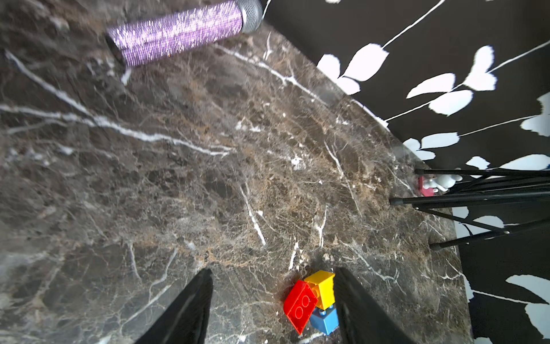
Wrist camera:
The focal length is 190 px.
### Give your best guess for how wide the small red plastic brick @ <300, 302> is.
approximately 0.040 m

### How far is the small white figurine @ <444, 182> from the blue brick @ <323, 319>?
approximately 0.511 m

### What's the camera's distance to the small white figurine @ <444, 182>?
approximately 0.530 m

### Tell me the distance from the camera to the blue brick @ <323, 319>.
approximately 0.259 m

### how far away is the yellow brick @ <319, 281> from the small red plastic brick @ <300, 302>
approximately 0.039 m

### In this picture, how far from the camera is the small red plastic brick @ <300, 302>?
approximately 0.258 m

